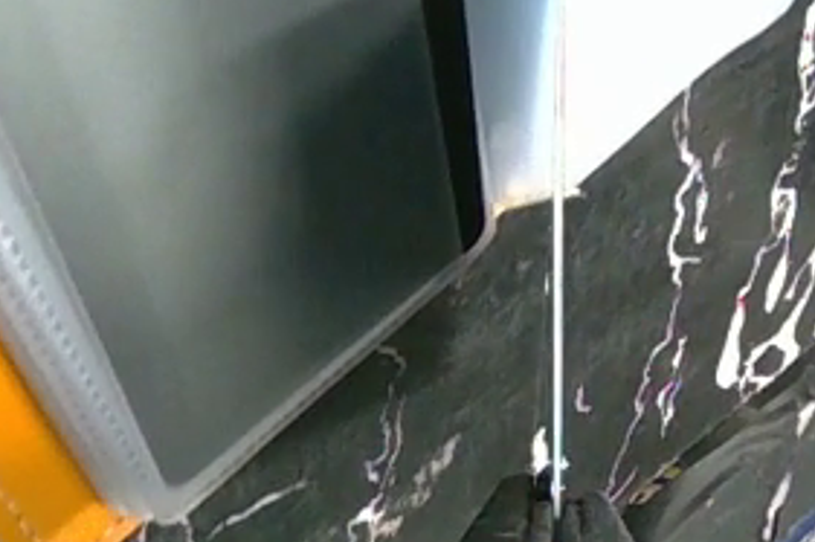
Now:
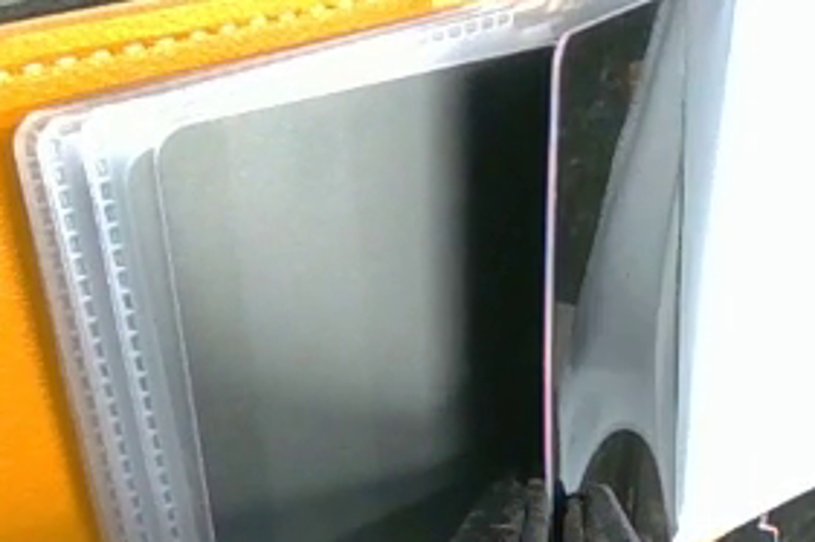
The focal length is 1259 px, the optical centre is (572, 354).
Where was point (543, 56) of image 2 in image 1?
out of view
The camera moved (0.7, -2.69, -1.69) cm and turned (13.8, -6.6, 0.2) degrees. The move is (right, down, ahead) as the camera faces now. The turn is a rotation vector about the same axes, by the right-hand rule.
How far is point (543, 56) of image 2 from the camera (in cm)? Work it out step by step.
In image 1: out of view, so can't triangulate
Depth by eye ≈ 14.3 cm
